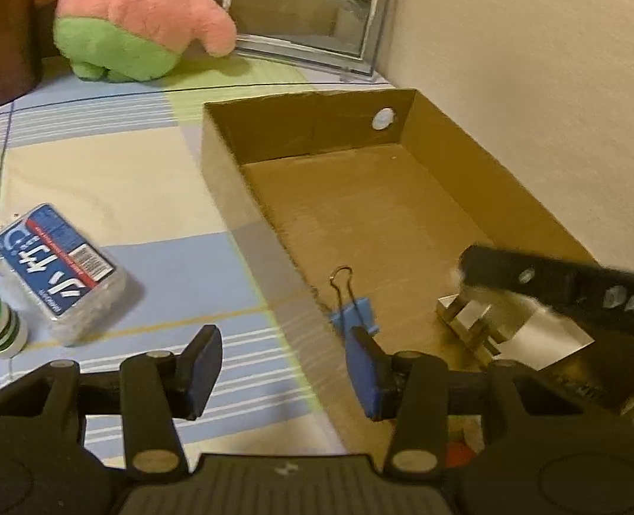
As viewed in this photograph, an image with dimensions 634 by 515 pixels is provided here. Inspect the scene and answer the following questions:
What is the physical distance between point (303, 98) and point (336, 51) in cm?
21.4

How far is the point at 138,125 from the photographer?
0.38 m

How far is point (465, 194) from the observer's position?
37.9cm

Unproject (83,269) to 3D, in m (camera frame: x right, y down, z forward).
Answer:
(-0.133, 0.008, 0.228)

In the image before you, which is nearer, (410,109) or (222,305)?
(222,305)

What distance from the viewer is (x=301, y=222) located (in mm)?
333

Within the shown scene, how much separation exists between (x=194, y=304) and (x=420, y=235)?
0.19 m

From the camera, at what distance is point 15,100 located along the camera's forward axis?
1.220ft

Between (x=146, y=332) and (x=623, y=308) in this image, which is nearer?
(x=623, y=308)

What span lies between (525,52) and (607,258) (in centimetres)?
21.0

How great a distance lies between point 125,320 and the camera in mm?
247

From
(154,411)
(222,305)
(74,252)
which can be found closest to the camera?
(154,411)

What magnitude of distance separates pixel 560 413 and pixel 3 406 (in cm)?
11.2

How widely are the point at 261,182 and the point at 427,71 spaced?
27.9 cm

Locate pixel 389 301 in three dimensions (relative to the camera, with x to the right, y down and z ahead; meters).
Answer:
(0.050, 0.030, 0.299)

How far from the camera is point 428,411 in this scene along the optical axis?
0.08 m

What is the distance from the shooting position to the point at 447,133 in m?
0.38

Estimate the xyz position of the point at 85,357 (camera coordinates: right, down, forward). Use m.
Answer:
(-0.132, 0.060, 0.225)

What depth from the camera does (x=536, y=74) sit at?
14.21 inches

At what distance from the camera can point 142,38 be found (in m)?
0.37

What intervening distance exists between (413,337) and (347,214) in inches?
4.58

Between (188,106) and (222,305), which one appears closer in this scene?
(222,305)

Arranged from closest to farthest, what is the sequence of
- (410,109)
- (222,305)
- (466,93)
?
1. (222,305)
2. (410,109)
3. (466,93)
